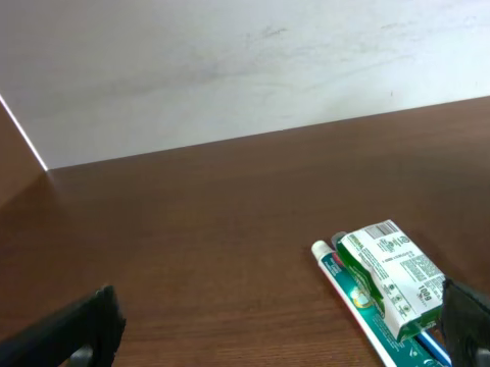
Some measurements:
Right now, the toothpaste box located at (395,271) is 17 centimeters from the gripper tips.
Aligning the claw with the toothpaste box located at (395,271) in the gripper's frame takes 8 centimeters to the right and 9 centimeters down.
